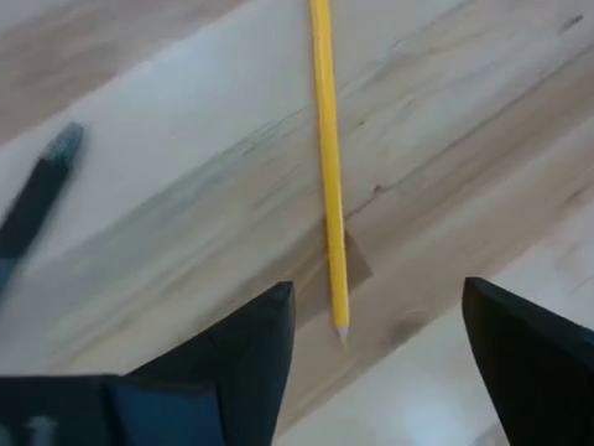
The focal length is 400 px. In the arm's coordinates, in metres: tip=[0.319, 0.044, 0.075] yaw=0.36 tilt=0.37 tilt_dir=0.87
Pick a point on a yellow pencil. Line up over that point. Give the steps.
Yellow pencil: at (327, 162)
Going straight down, the gripper lands at: (307, 240)
Error right in the image ≈ 0.009 m
Error up in the image ≈ 0.035 m
Image right, in the arm's axes = (cos(yaw), sin(yaw)) = (cos(0.36), sin(0.36)) = (0.936, 0.352)
Image up, in the arm's axes = (-sin(yaw), cos(yaw)) = (-0.352, 0.936)
Move = error right × image right + error up × image up = 0.009 × (0.936, 0.352) + 0.035 × (-0.352, 0.936) = (-0.004, 0.036) m
New position = tip + move = (0.319, 0.044) + (-0.004, 0.036) = (0.315, 0.080) m
Distance to move = √((-0.004)² + 0.036²) = 0.036 m
Already lined up (within 0.02 m)? 0.036 ≥ 0.02, so no
